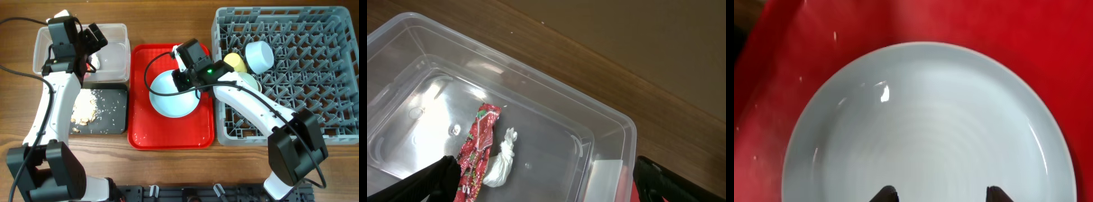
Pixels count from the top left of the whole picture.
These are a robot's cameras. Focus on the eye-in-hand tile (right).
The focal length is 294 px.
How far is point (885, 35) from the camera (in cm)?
21.4
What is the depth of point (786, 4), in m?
0.222
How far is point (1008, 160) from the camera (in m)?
0.191
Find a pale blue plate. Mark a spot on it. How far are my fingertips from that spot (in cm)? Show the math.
Where the fingertips would meet: at (941, 200), depth ~ 9.5 cm
Pale blue plate: at (925, 148), depth ~ 20.1 cm
Ahead = object depth - fingertip depth = 20.1 - 9.5 = 10.6 cm
Right of the fingertips ~ -1.1 cm
Down from the fingertips ~ 0.3 cm
Distance = sqrt(ahead**2 + right**2 + down**2) = sqrt(10.6**2 + (-1.1)**2 + 0.3**2) = 10.7 cm
